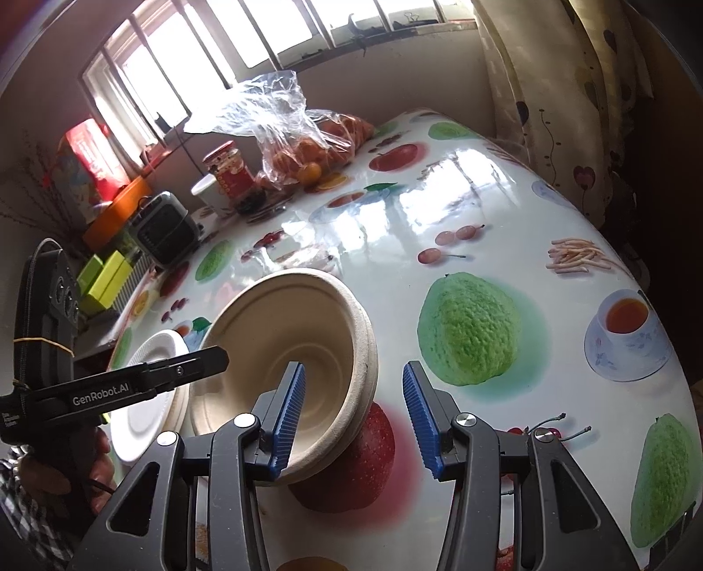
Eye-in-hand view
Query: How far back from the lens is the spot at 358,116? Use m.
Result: approx. 0.537 m
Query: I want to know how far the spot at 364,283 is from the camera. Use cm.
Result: approx. 23.5 cm
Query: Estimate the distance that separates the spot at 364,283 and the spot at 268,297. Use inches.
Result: approx. 3.5 in
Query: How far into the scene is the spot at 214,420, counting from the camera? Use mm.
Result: approx. 143 mm
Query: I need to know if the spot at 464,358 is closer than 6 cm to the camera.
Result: no
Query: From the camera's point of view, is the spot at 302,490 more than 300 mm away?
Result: no
